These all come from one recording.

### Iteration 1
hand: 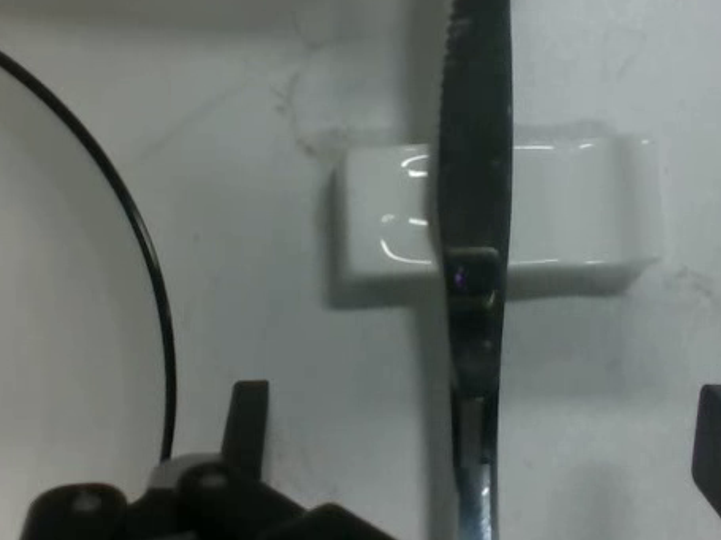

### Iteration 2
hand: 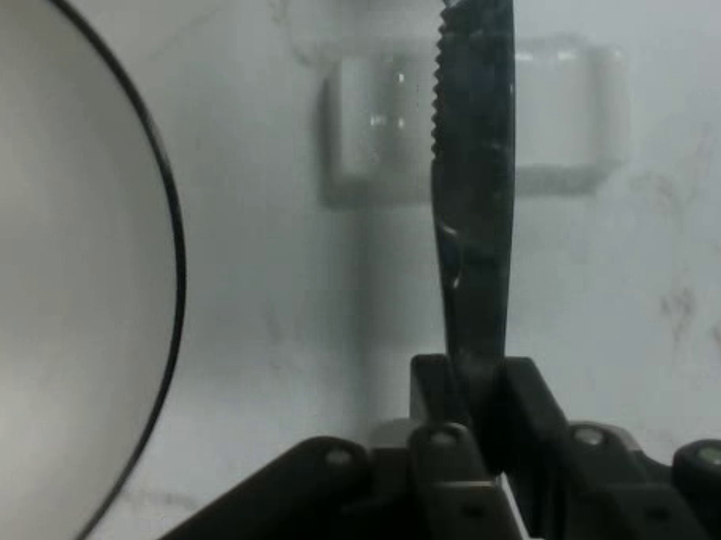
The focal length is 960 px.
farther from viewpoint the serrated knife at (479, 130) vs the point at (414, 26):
The point at (414, 26).
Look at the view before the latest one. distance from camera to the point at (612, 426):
8.9 inches.
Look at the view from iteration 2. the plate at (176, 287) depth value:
8.5 inches.
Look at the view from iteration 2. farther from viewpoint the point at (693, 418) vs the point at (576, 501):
The point at (693, 418).
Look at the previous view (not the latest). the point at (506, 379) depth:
8.9 inches.
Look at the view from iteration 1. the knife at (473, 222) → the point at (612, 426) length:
2.3 inches.
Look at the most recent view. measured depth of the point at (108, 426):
8.9 inches.
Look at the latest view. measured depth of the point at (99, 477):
8.7 inches.
